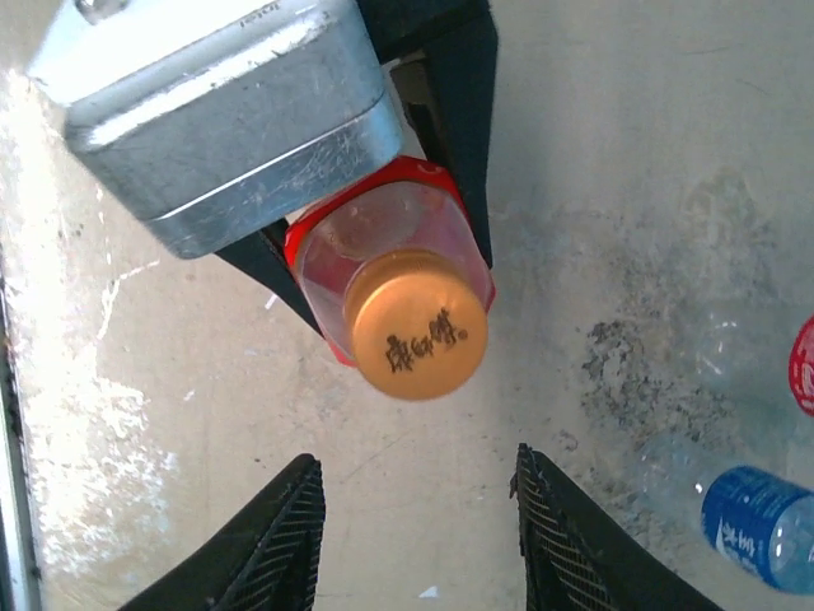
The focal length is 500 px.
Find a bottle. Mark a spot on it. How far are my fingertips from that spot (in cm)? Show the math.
Where the fingertips would meet: at (414, 472), depth ≈ 9.6 cm
Bottle: at (751, 514), depth ≈ 30.2 cm
Ahead = object depth - fingertip depth = 30.2 - 9.6 = 20.6 cm
Right of the fingertips ≈ 20.9 cm
Down from the fingertips ≈ 9.7 cm
Straight-line distance = √(ahead² + right² + down²) = √(20.6² + 20.9² + 9.7²) = 30.9 cm
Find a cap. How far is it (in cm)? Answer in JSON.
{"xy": [413, 312], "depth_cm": 9.7}
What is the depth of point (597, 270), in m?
0.377
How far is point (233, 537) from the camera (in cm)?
6.3
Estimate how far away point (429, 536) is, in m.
0.356
